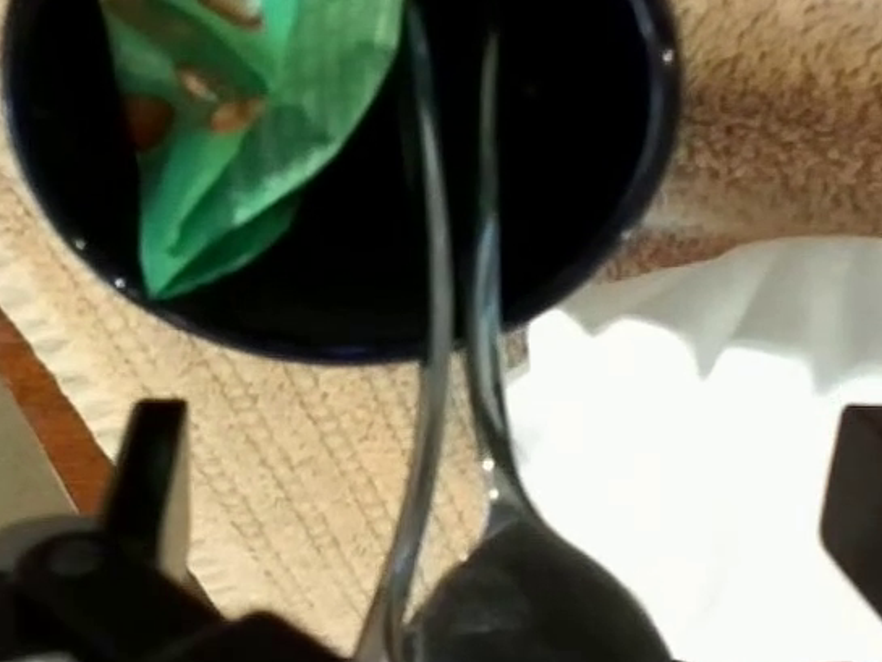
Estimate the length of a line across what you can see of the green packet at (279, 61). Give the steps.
True size ≈ 3.9 cm
Endpoints: (119, 86), (399, 43)
Size in pixels = sqrt((399 - 119)^2 + (86 - 43)^2) = 283 px
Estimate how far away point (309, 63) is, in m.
0.15
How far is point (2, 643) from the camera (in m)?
0.11
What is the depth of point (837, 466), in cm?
15.7
